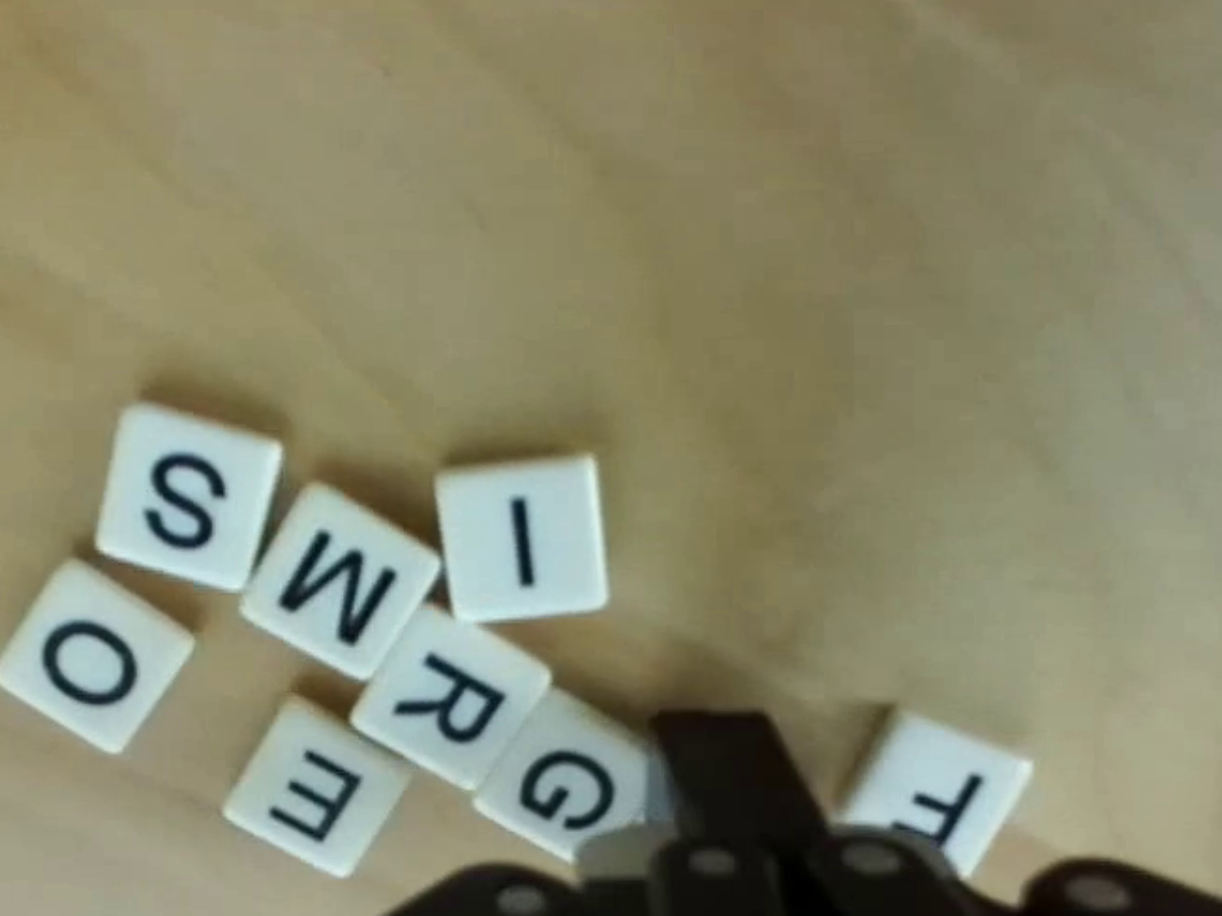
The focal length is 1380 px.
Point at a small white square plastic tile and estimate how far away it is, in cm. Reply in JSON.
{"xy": [458, 684], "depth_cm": 17.1}
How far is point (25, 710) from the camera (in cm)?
17.5
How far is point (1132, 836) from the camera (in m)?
0.178
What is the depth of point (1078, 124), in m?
0.146
